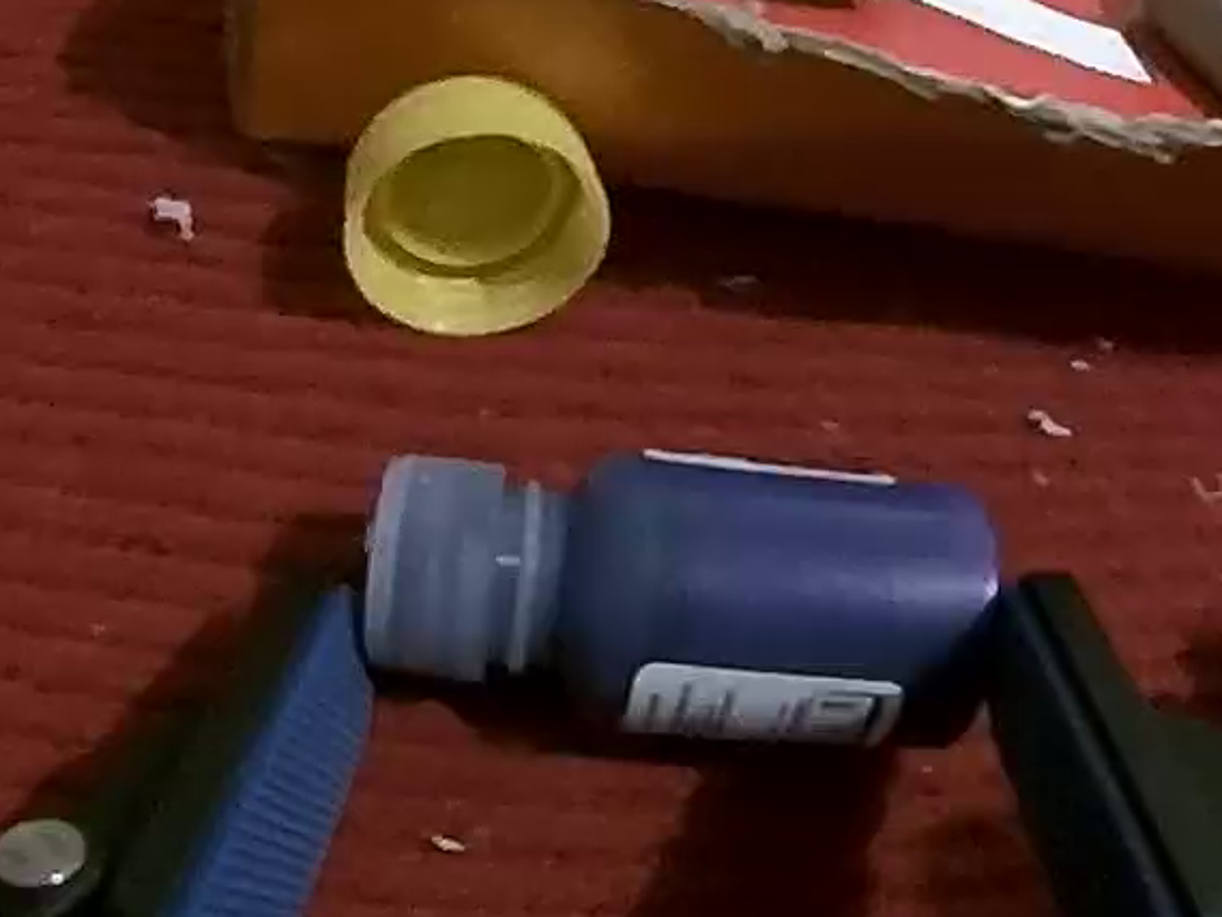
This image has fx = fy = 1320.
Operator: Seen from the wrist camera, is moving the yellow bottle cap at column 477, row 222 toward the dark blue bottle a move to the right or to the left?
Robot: right
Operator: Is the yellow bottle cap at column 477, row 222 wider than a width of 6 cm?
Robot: no
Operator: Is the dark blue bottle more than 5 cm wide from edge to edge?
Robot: no
